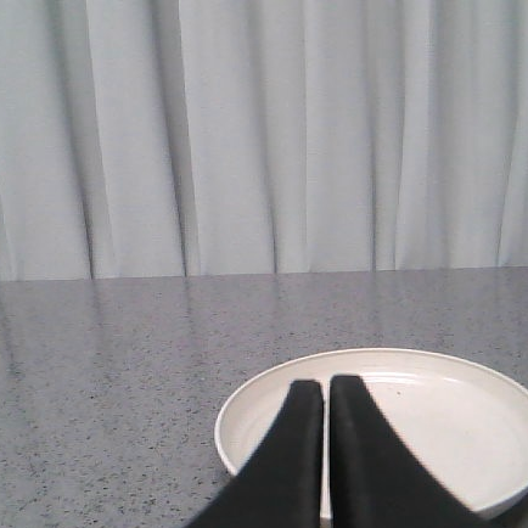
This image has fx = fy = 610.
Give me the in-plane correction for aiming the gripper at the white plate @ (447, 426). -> right 82 mm, down 162 mm
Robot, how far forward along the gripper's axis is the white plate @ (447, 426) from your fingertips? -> 217 mm
